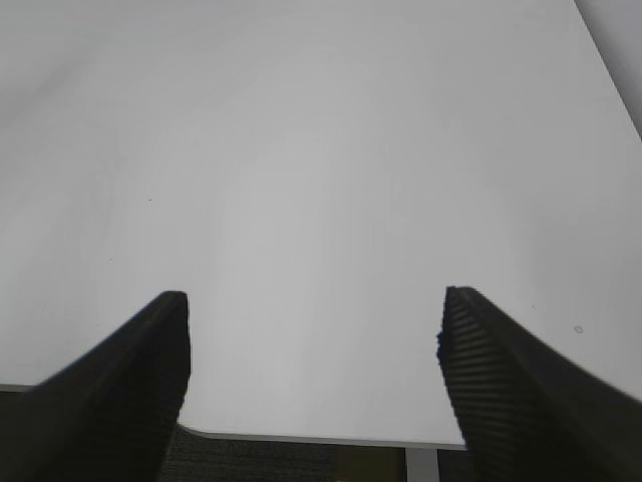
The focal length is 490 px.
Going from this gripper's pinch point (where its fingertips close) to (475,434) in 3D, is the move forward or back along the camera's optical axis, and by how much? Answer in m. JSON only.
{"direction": "back", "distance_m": 0.019}

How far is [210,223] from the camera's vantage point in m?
0.42

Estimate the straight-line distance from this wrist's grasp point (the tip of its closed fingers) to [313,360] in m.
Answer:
0.24

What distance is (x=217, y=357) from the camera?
35.0 centimetres

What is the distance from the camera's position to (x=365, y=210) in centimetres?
43.1

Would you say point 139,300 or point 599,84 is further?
point 599,84

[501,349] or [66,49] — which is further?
[66,49]

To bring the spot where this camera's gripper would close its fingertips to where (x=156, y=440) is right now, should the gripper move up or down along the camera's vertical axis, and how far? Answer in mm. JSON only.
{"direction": "down", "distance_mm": 18}

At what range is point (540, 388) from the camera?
7.7 cm

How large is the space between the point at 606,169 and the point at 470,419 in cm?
44.2

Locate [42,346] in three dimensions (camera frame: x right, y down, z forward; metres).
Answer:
(-0.199, 0.088, 0.352)

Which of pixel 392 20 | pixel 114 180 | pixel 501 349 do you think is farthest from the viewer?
pixel 392 20

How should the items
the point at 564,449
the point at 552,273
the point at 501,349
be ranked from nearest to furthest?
the point at 564,449, the point at 501,349, the point at 552,273

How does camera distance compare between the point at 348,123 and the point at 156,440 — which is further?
the point at 348,123

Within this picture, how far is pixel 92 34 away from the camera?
56.9cm

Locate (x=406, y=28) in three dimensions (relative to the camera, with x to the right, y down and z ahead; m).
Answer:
(0.100, -0.233, 0.594)

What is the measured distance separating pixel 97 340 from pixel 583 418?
0.35m

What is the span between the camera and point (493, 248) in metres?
0.41

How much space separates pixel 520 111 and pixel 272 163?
10.33 inches

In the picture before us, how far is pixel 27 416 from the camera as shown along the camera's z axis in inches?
2.77

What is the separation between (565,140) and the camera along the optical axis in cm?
48.8

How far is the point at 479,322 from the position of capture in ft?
0.32

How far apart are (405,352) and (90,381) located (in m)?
0.30

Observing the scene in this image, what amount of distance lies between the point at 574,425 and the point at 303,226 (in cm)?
35.7

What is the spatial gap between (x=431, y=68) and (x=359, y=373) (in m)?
0.36

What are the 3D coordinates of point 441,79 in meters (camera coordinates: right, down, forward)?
(0.129, -0.156, 0.539)

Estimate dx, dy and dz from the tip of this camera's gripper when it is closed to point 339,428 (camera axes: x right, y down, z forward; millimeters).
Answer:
(12, 110, 204)
